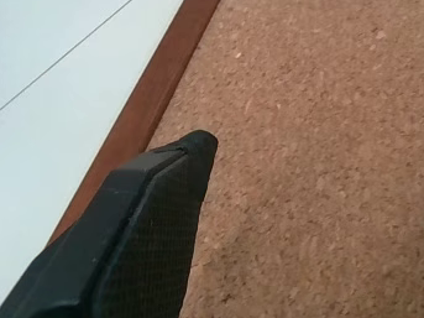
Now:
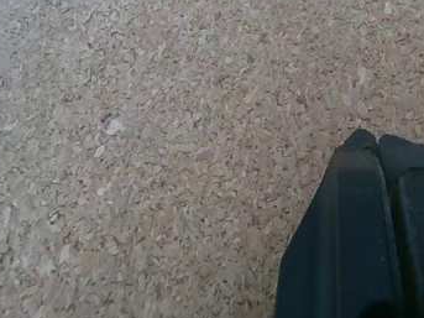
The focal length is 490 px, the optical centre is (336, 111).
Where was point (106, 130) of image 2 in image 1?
[376, 36]
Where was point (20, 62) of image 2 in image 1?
out of view
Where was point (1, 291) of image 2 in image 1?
[323, 109]
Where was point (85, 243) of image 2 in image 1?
[368, 92]
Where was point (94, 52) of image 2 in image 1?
out of view
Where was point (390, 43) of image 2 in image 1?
out of view
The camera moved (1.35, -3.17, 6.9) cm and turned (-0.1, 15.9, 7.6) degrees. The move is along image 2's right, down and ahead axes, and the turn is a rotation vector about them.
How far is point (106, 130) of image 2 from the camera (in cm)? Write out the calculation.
Same point in image 1: (376, 36)
Lens distortion: small
Without the rotation = (376, 36) rotated by (0.1, -15.9, -7.6) degrees = (228, 38)
Shift in x = 228 - 106 = 122 px
Pixels from centre = 228 - 336 = -108 px
Depth = (focal length * move right - pixels from centre * move ahead) / shift = (490 * 1.35 - (-108) * 6.9) / 122 = (661.5 - (-745.2)) / 122 = 1406.7 / 122 = 11.5 cm
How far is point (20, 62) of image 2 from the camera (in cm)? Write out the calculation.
Same point in image 1: out of view, so can't triangulate
Estimated depth ≈ 12.9 cm
